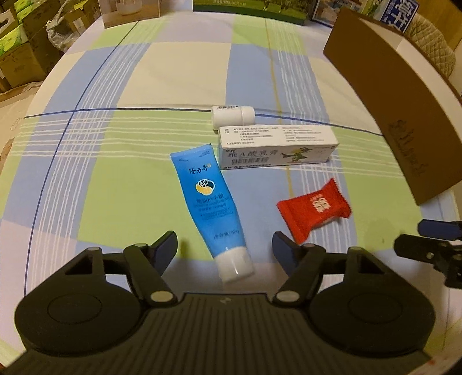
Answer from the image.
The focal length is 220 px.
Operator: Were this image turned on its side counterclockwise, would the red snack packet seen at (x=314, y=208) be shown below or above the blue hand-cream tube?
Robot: above
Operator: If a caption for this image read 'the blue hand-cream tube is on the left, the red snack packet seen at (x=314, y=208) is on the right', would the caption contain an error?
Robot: no
